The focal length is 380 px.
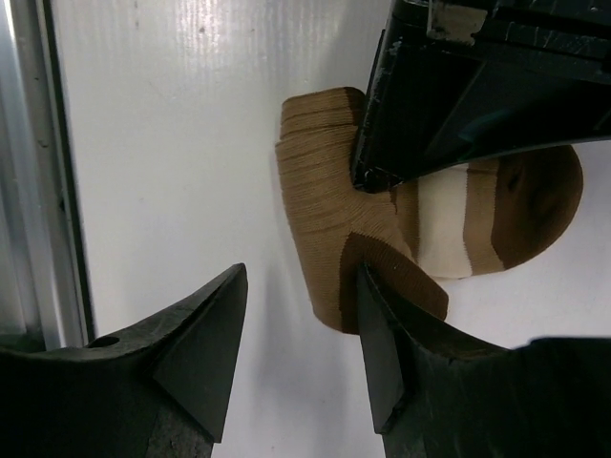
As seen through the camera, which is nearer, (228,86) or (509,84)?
(509,84)

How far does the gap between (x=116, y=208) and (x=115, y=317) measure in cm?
5.8

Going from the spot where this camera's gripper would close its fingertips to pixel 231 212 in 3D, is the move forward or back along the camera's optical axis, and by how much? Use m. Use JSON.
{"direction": "forward", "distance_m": 0.031}

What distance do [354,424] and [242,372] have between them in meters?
0.07

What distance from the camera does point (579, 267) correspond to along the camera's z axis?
195 mm

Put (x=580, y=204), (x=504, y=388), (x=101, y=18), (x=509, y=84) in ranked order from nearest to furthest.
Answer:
(x=504, y=388) → (x=509, y=84) → (x=101, y=18) → (x=580, y=204)

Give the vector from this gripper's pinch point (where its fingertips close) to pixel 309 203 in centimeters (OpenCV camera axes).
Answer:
(0.4, -2.8, 0.4)

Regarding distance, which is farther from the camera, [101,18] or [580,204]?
[580,204]

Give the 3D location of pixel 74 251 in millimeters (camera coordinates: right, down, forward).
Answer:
(-117, 12, 183)

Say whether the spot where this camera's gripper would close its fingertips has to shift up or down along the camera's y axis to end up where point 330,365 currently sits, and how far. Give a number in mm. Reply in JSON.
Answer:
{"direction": "down", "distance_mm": 57}

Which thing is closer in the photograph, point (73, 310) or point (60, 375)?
point (60, 375)

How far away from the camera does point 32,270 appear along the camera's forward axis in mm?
182

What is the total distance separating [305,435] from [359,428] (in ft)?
0.10

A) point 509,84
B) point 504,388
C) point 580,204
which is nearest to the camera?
point 504,388

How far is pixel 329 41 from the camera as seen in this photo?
0.536 ft

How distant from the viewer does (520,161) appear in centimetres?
16.4

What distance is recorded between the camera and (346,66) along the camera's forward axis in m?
0.17

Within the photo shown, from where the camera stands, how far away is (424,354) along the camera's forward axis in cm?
6.4

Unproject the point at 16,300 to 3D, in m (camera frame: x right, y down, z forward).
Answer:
(-0.148, 0.037, 0.186)

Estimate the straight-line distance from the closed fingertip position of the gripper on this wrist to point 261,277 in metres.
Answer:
0.05

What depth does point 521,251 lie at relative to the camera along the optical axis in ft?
0.57

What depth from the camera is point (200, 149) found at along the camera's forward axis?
17.3 cm

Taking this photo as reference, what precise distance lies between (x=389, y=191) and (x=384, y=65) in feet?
0.22

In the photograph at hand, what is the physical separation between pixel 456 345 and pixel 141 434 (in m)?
0.06

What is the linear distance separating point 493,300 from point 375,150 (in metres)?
0.12

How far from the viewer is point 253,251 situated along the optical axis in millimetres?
186

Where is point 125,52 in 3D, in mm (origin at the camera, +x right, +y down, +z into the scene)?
(-82, -76, 162)
